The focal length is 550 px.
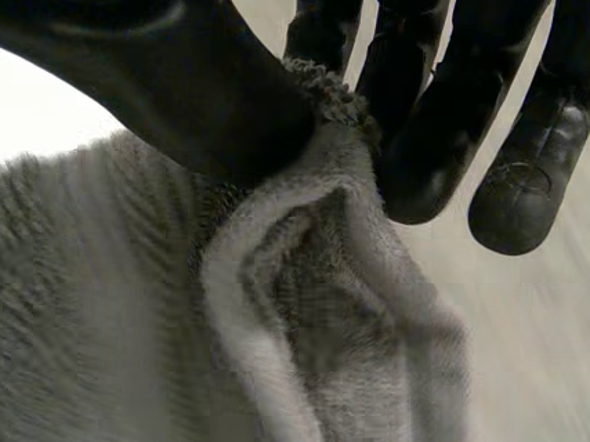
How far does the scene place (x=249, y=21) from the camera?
2.111ft

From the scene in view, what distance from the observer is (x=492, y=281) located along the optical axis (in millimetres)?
573

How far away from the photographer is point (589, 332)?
0.545 metres

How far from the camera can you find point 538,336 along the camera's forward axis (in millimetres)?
562

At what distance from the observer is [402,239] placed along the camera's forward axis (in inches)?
23.69

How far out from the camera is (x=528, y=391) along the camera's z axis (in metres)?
0.569
